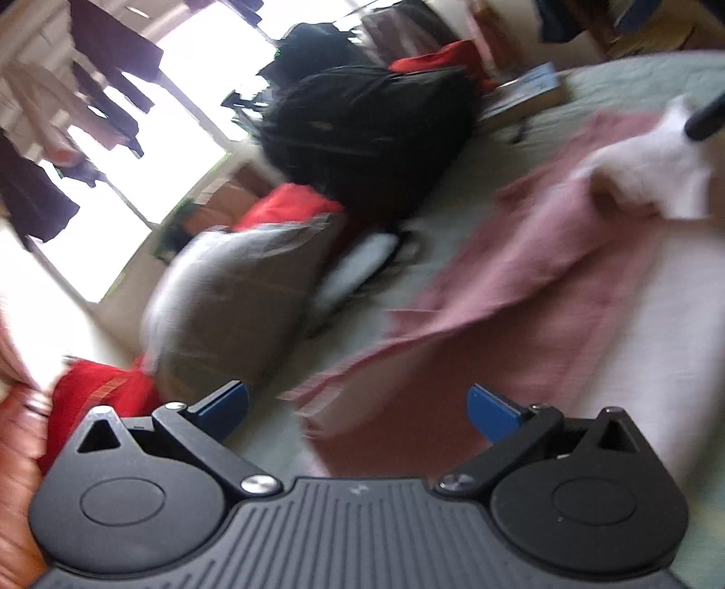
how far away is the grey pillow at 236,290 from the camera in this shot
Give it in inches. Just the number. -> 20.8
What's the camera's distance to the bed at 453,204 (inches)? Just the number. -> 18.0
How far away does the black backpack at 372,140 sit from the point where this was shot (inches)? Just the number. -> 18.1
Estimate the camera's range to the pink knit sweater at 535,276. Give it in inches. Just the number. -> 8.3
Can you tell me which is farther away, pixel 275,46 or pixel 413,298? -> pixel 275,46
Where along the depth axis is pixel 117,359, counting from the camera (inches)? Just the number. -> 71.2
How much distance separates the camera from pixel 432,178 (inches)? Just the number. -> 21.3
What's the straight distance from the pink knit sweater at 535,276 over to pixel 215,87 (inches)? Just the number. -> 102.1
